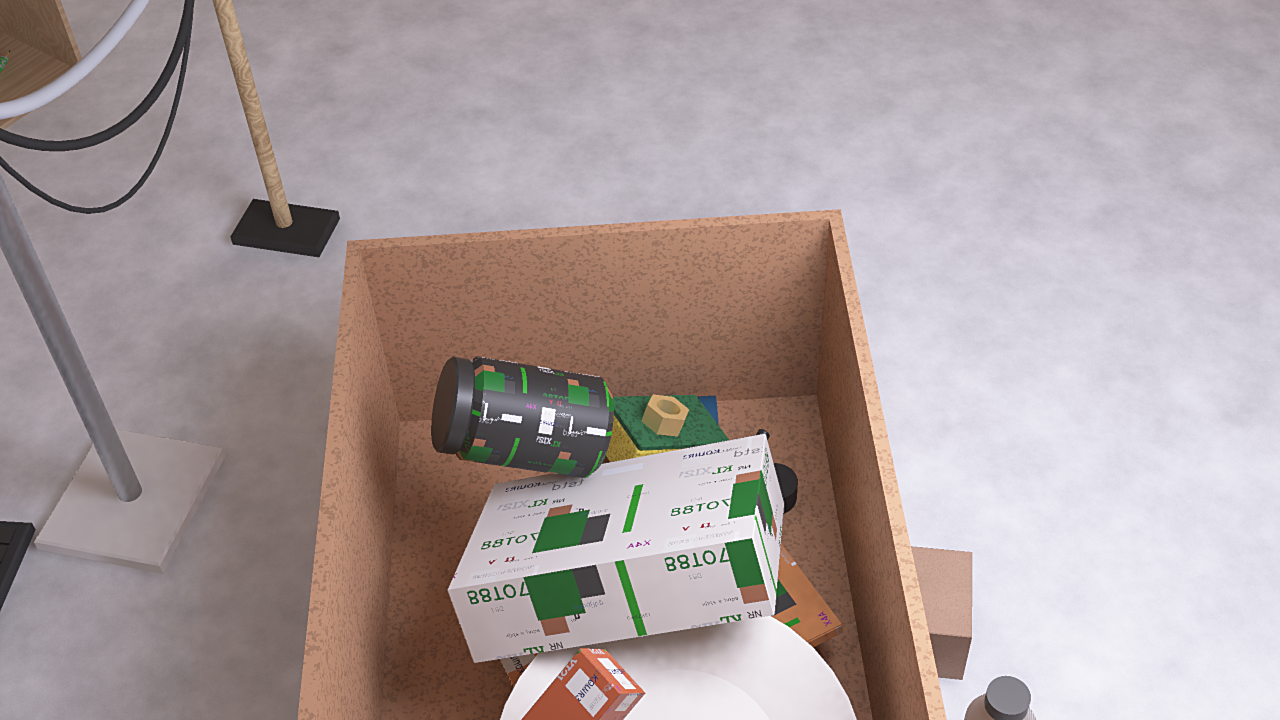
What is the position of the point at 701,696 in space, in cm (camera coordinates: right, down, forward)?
(4.4, 23.9, 110.9)

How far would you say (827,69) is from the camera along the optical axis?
1.74 meters

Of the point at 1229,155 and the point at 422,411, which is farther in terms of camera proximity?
the point at 1229,155

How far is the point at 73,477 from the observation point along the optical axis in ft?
4.49

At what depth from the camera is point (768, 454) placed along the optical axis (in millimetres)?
1177

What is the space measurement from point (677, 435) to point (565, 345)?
14.9 cm

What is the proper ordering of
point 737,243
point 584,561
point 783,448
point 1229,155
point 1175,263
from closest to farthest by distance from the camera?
point 584,561 → point 737,243 → point 783,448 → point 1175,263 → point 1229,155

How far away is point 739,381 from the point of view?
4.588 ft

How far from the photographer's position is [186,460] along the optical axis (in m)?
1.38

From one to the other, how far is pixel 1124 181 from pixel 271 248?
34.30 inches

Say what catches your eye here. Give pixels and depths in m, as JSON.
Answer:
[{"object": "jar", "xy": [522, 416], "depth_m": 1.137}]

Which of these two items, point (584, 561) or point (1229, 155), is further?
point (1229, 155)

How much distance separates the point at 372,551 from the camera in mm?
1222

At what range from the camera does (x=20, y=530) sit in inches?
52.51

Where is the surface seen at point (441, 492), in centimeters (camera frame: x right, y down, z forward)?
(-17.3, 11.5, 135.9)

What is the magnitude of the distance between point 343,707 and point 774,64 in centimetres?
95.8

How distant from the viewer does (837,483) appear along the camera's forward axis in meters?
1.31

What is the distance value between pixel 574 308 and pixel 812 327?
8.19 inches
